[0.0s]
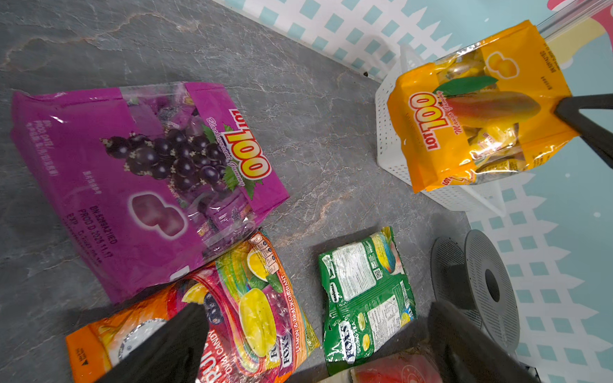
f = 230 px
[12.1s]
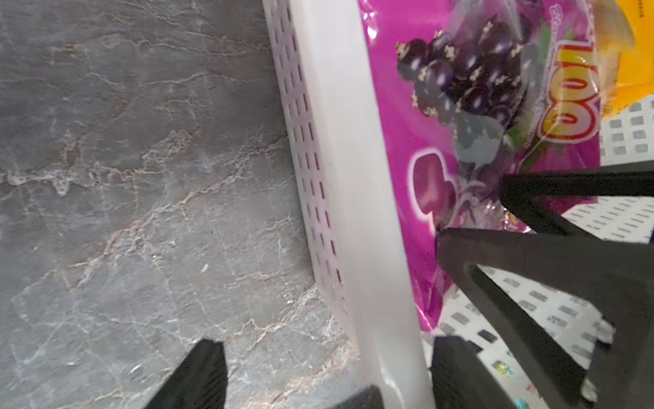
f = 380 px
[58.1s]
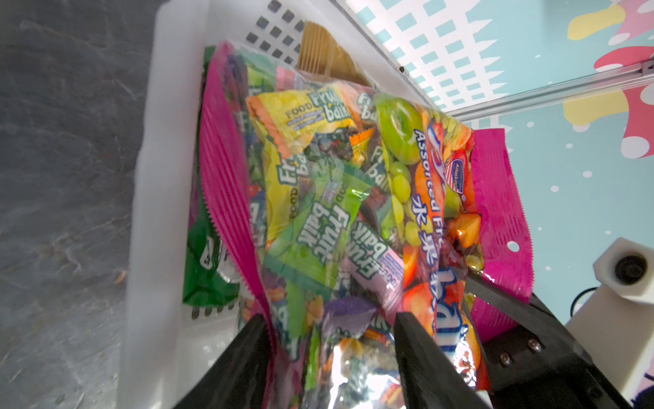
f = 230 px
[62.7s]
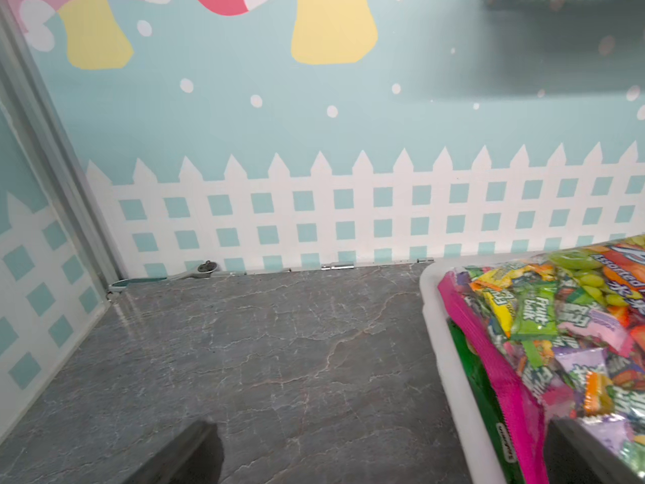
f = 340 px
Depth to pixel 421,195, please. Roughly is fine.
20 inches
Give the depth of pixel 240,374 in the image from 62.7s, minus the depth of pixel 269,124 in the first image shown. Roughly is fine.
2 inches
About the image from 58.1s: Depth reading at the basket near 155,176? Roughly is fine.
3 inches
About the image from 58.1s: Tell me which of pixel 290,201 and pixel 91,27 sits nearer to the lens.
Pixel 290,201
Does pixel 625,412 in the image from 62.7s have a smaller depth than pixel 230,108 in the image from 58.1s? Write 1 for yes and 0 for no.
0
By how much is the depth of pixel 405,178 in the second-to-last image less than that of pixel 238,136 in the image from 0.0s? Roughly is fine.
4 inches
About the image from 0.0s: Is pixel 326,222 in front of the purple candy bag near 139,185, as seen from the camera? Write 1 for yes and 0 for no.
0
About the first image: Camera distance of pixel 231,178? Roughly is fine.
8 inches
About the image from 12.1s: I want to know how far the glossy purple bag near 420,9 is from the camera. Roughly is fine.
5 inches
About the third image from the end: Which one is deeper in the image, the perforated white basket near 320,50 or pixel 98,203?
Pixel 98,203
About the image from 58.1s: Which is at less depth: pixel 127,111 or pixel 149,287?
Pixel 149,287
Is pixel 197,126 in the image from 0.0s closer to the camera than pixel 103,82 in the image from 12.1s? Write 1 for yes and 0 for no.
0
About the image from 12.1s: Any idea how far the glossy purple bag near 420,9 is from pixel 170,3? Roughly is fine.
4 inches
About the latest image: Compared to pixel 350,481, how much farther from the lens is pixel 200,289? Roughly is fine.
9 inches
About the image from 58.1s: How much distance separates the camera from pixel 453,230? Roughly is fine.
7 inches
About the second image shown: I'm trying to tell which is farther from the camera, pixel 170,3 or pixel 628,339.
Pixel 170,3
